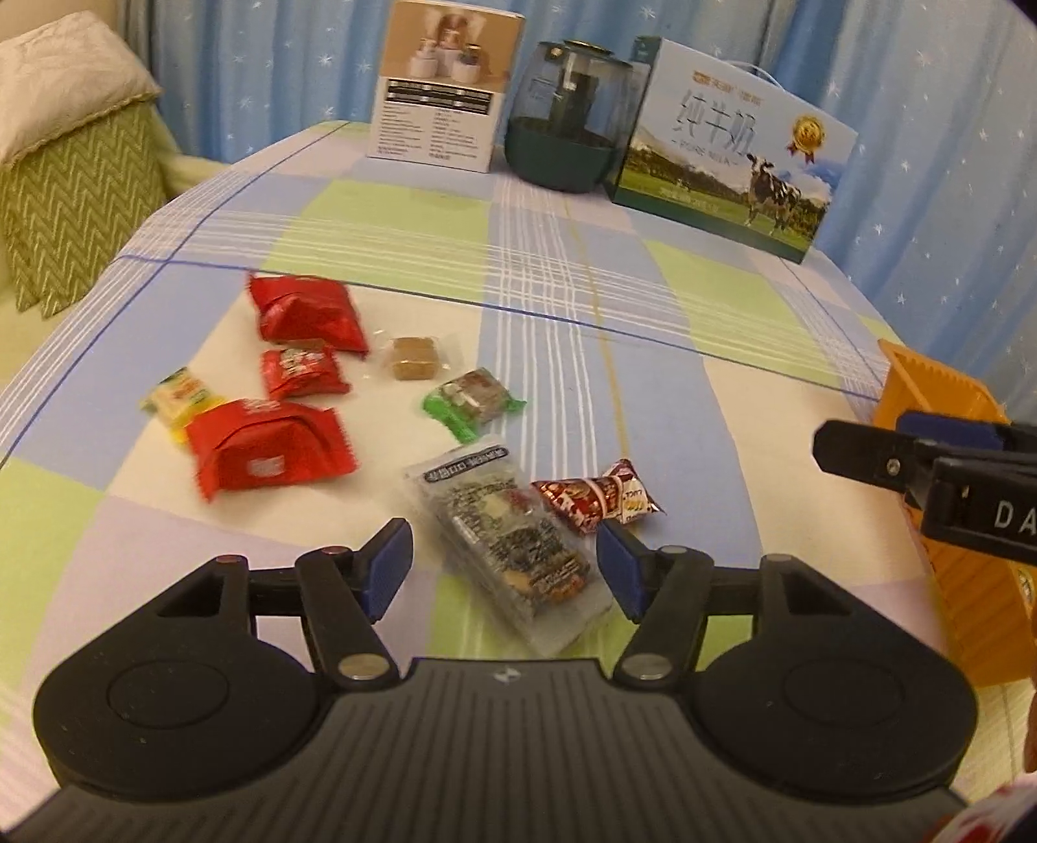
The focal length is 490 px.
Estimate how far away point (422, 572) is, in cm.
16.6
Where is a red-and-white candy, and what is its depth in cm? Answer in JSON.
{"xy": [597, 498], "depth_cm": 18.5}
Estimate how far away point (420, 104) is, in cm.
42.2
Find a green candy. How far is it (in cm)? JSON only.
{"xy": [470, 401], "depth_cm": 21.3}
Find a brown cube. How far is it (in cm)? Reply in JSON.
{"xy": [412, 357], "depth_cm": 23.1}
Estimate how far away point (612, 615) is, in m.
0.168
